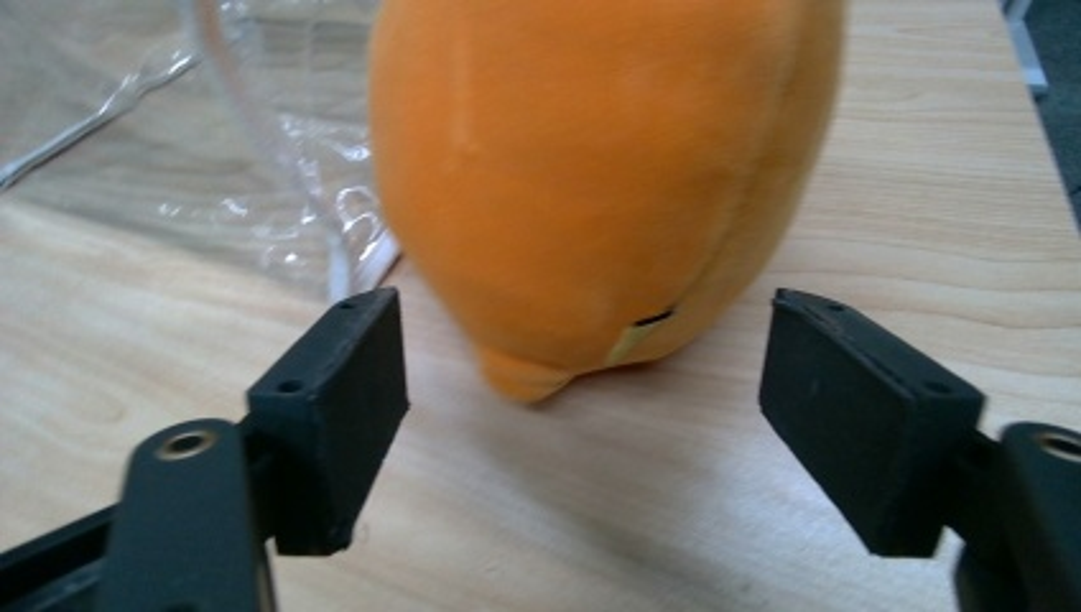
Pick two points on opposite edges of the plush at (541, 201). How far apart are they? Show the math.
True span ≈ 9.4 cm
Edges: (381, 201), (799, 201)
Span in pixels = 799 - 381 = 418 px
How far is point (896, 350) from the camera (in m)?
0.077
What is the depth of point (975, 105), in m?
0.226
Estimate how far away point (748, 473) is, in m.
0.141
